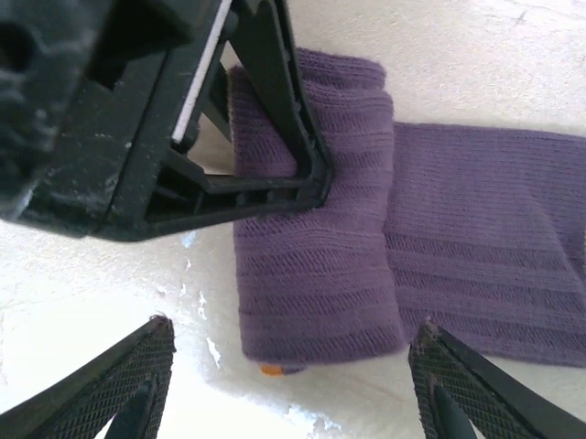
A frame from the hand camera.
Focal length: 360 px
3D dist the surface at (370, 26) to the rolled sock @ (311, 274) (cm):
11.0
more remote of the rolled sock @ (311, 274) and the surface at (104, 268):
surface at (104, 268)
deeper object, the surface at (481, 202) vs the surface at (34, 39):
surface at (481, 202)
